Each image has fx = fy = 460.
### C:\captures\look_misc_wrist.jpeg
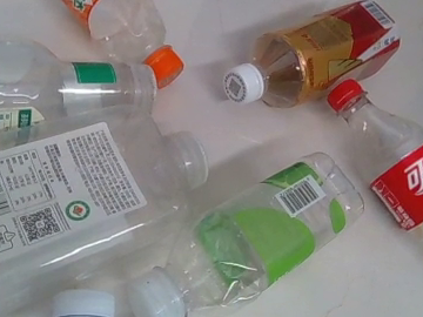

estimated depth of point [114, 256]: 10.5 inches
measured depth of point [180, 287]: 10.1 inches
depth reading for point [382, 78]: 18.9 inches
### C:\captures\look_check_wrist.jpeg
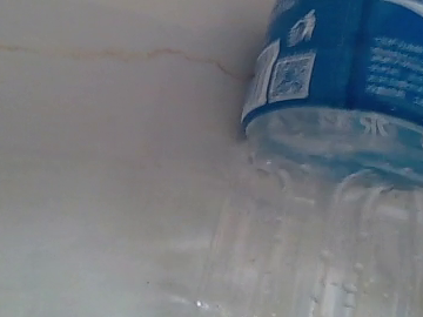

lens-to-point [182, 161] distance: 5.4 inches
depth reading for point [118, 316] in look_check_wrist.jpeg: 4.8 inches
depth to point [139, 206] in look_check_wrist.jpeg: 5.0 inches
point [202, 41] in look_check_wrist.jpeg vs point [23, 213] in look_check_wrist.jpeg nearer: Point [23, 213] in look_check_wrist.jpeg
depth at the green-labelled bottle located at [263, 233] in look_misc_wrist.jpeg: 10.6 inches
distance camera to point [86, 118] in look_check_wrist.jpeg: 4.8 inches
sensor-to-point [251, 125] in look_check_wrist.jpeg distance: 5.3 inches
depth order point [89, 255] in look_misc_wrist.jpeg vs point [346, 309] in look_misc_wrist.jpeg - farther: Point [346, 309] in look_misc_wrist.jpeg
